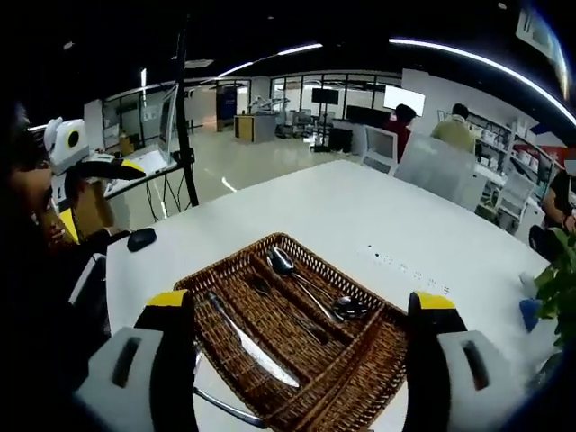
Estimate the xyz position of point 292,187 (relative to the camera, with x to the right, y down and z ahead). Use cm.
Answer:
(-2.6, -8.5, 71.7)

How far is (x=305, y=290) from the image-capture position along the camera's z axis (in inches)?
12.88

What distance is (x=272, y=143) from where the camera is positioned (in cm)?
520.6

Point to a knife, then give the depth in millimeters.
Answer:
(254, 347), 226 millimeters

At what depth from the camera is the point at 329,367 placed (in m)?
0.17

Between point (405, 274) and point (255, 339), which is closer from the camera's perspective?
point (255, 339)

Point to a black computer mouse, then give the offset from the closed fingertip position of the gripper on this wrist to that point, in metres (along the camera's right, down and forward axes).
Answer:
(141, 238), offset (-0.433, 0.022, 0.250)

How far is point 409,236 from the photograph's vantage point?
48.8 centimetres

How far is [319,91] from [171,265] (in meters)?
4.60

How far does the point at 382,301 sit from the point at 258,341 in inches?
8.00

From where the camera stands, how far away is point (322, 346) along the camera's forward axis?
0.23 meters

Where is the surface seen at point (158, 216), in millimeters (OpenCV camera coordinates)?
(-1774, 82, 1938)

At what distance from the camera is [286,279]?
34.9 centimetres

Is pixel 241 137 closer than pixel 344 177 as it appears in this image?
No

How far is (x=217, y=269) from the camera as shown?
1.043 feet

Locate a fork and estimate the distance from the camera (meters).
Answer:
(265,292), 0.321 meters

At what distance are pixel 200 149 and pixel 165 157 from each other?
4908 mm

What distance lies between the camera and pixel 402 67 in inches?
147.88

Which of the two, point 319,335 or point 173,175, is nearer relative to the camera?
point 319,335

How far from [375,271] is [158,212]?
2.57 m
